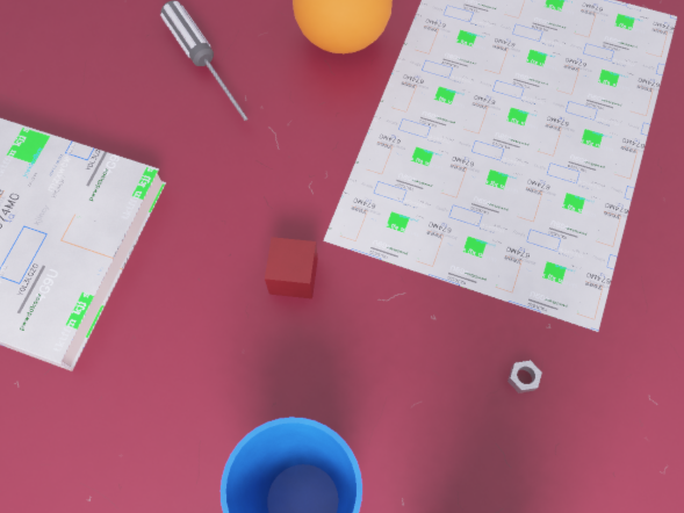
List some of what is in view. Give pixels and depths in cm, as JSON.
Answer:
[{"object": "cup", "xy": [290, 491], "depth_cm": 46.7}, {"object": "nut", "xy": [528, 368], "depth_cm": 49.4}, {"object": "cube", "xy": [292, 267], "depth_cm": 49.9}]

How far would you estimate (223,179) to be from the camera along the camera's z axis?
56.3 cm

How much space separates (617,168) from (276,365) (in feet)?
0.997

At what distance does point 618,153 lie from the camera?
567 mm

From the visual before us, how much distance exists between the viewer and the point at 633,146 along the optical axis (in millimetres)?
569

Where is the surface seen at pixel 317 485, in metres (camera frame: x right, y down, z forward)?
(-0.016, 0.152, 0.469)

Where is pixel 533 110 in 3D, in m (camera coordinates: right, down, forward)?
(0.155, -0.118, 0.583)

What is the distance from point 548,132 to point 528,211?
0.073 metres

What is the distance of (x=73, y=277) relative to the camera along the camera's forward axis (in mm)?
508

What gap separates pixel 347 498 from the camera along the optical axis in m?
0.411

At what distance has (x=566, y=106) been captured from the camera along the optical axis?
58.4 cm

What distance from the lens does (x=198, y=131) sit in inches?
22.82

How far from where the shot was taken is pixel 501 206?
550mm

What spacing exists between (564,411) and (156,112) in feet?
1.285

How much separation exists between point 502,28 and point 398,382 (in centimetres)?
32.0
